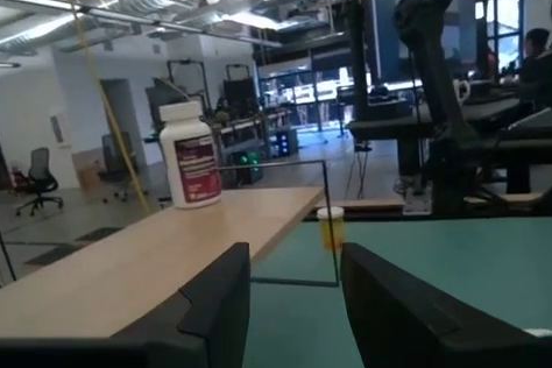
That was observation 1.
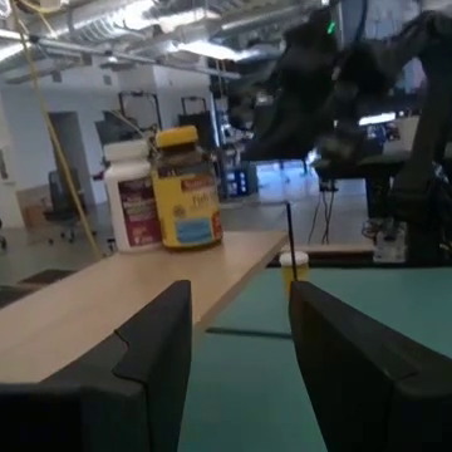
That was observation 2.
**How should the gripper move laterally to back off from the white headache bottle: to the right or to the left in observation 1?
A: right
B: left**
A

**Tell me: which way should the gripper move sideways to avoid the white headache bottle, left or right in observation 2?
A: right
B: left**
A

